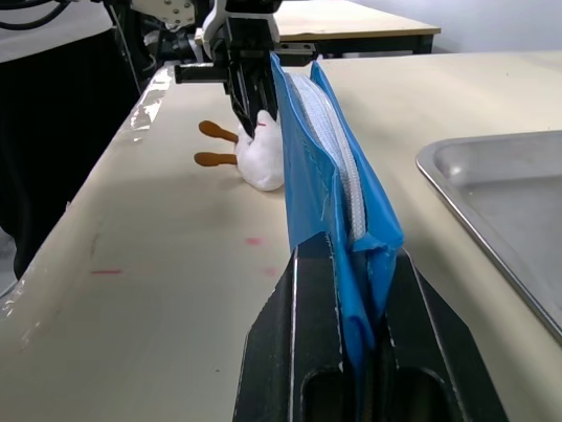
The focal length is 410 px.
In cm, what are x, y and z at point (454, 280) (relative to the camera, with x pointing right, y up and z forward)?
(9.0, -3.6, 21.0)

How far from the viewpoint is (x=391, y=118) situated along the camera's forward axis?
0.428m

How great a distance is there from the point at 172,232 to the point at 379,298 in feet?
0.703

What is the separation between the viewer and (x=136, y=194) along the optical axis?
31.0 cm

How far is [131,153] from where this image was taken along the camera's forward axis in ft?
1.233

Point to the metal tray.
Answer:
[553,231]

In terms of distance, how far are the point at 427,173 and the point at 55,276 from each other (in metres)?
0.228

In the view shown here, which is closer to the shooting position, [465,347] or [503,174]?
[465,347]

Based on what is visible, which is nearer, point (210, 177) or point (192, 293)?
point (192, 293)

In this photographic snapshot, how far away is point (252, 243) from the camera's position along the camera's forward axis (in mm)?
251

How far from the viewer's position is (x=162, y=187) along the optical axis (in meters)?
0.315

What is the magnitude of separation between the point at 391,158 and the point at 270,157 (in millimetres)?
116

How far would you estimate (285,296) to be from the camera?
0.068 metres

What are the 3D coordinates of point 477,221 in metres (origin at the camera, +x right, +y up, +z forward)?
(0.115, -0.006, 0.237)

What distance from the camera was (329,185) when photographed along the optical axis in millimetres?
91

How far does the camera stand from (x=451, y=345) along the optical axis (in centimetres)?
6.1

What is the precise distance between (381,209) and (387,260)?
11 mm

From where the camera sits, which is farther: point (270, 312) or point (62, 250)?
point (62, 250)
